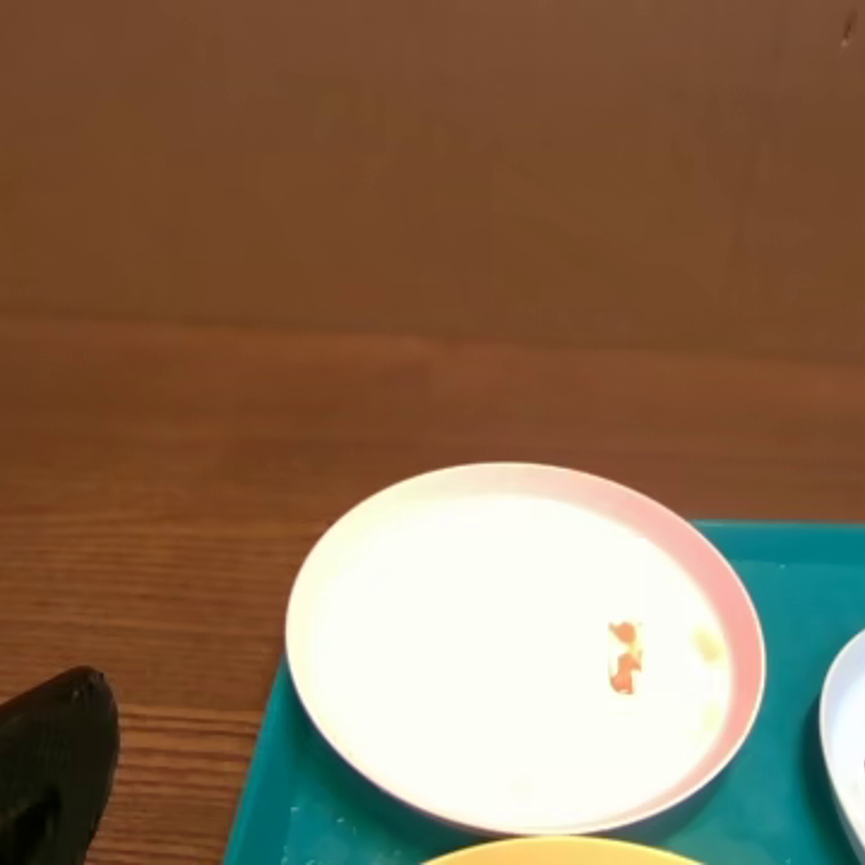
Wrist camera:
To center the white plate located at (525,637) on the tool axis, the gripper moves 0.5in right and 5.8in down.
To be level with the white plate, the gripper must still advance 7.3in.
